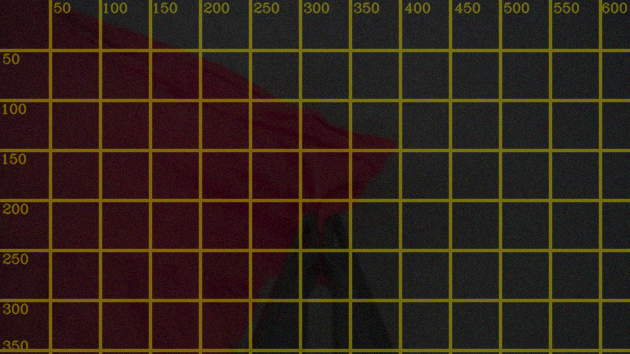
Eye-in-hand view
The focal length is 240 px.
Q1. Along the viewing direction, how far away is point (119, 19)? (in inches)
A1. 6.5in

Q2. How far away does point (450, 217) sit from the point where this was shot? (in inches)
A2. 5.5in

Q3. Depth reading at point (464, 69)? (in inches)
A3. 5.6in

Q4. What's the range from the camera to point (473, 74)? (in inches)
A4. 5.6in

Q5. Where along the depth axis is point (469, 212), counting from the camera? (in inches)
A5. 5.5in

